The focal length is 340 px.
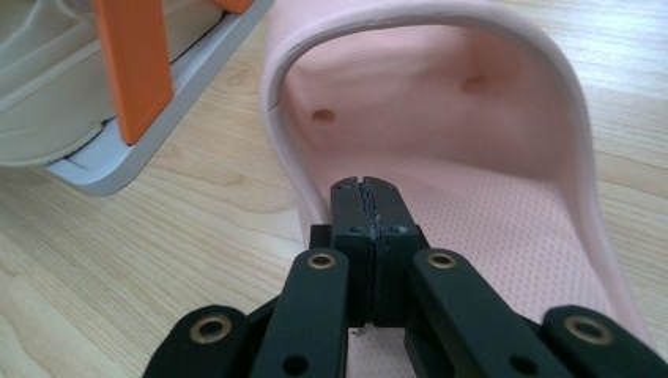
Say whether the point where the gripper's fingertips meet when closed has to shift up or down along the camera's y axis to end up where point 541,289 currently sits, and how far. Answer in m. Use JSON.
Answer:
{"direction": "down", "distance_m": 0.021}

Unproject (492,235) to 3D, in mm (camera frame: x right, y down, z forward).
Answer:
(52, 15, 111)

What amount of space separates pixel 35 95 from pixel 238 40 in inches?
4.45

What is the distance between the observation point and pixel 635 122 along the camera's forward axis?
139 millimetres

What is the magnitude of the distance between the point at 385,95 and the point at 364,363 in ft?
0.389

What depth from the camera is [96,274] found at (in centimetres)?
16.4

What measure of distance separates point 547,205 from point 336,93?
0.341 ft

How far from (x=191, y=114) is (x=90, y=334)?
0.405 feet

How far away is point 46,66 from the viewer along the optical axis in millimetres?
165

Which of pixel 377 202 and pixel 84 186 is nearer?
pixel 377 202

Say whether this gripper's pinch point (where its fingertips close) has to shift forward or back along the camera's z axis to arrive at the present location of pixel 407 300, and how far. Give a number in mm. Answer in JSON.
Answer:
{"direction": "back", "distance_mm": 34}

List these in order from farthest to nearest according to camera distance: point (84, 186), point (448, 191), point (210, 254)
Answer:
point (84, 186), point (210, 254), point (448, 191)

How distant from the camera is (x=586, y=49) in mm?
161

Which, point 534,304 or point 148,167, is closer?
point 534,304

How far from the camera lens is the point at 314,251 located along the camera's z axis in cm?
7.5

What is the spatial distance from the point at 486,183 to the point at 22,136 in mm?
220

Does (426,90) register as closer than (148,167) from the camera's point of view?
Yes

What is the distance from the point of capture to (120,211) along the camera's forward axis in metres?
0.180

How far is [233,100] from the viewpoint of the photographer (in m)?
0.201

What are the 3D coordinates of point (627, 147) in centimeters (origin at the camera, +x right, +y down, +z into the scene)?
(11.7, -1.6, 13.5)

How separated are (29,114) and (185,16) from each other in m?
0.096

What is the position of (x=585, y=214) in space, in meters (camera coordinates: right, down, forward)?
(0.077, 0.008, 0.103)

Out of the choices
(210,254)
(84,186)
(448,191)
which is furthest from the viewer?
(84,186)

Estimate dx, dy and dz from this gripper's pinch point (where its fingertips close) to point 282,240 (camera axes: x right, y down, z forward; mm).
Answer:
(-31, 16, 38)

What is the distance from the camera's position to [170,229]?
167 mm

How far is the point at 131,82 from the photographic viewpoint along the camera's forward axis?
170mm

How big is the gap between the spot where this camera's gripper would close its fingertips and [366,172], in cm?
4.0
